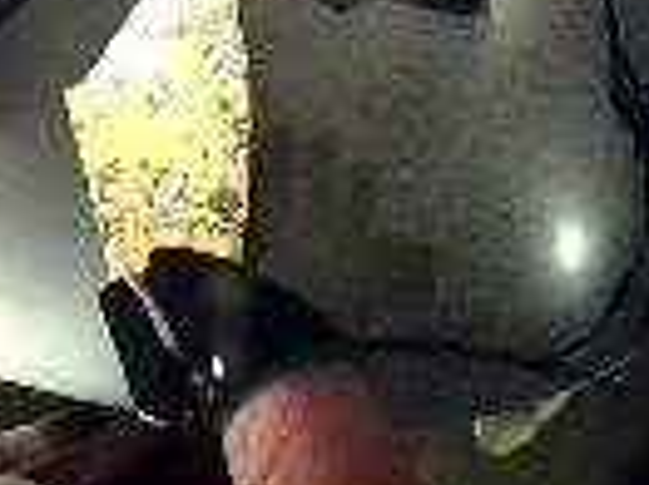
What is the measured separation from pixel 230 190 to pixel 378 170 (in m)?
0.115

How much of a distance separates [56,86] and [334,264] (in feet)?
1.364

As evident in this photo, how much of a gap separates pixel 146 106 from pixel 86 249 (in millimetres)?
177

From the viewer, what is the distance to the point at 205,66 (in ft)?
0.981

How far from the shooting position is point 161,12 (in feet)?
1.161

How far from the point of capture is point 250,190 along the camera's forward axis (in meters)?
0.335

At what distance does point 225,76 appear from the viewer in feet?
0.988

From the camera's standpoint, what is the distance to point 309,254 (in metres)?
0.324

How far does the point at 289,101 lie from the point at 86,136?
226 mm

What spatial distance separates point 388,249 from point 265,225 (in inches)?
3.91

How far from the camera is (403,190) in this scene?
1.020 feet

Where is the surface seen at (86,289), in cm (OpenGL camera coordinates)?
(-24.5, -6.0, -36.9)

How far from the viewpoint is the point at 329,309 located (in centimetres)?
31.8

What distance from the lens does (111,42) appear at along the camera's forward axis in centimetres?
37.6

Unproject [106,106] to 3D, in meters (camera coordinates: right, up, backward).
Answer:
(-0.217, 0.147, -0.349)

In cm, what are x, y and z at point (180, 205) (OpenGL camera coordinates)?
(-11.8, 3.1, -31.8)

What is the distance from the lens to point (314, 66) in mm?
327

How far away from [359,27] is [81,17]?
36.8 cm
